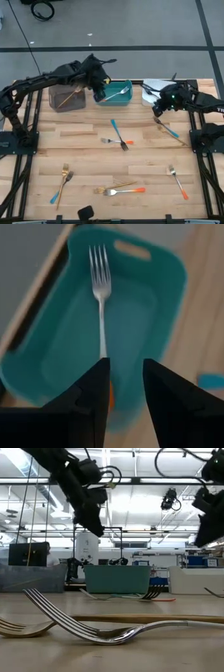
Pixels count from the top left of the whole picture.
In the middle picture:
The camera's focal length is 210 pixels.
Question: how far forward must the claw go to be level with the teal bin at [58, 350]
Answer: To be level with the teal bin at [58, 350], the gripper must still advance 15.5 cm.

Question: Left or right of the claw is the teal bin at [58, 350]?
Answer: To center on the teal bin at [58, 350], the arm must translate left.

